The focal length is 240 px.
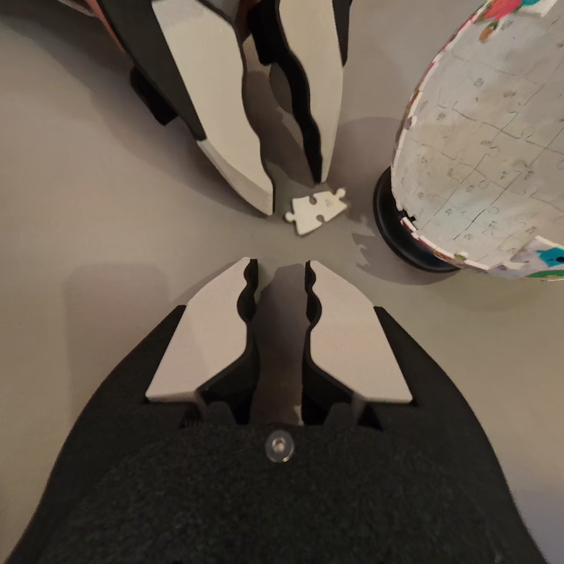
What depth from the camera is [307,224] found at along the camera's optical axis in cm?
15.7

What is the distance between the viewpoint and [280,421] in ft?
0.433

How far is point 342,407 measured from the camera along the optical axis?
0.194ft

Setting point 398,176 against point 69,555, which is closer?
point 69,555

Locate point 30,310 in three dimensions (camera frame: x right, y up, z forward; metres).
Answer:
(-0.129, -0.015, 0.122)

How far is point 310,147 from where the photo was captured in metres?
0.138

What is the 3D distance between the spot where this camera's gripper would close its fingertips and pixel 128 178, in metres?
0.107

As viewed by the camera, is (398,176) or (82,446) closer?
(82,446)

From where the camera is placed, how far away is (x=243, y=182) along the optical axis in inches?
4.89

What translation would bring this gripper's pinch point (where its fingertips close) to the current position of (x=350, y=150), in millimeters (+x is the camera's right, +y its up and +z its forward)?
(52, 88, 33)

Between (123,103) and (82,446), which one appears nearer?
(82,446)

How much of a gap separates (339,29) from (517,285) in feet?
0.670

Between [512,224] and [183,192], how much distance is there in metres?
0.189

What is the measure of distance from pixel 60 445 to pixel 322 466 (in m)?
0.138

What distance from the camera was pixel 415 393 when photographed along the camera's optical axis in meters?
0.063

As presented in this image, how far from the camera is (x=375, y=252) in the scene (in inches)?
6.43

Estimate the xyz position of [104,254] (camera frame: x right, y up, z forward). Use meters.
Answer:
(-0.100, 0.015, 0.133)

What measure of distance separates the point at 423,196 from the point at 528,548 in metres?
0.148

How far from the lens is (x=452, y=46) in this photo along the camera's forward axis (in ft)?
0.312

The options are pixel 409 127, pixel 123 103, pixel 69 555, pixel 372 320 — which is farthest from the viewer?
pixel 123 103

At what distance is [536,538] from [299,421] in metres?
0.163

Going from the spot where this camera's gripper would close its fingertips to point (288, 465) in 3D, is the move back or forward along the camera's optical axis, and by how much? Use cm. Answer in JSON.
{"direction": "back", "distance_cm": 9.7}

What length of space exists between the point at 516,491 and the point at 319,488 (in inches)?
7.74

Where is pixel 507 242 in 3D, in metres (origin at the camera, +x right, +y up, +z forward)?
(0.120, 0.021, 0.126)

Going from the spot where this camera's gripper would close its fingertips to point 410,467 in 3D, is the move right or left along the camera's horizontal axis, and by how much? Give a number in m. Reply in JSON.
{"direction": "right", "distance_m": 0.025}

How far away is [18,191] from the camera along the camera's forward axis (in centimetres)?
13.1

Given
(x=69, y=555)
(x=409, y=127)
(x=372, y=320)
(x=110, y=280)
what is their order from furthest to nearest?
(x=110, y=280) > (x=409, y=127) > (x=372, y=320) > (x=69, y=555)
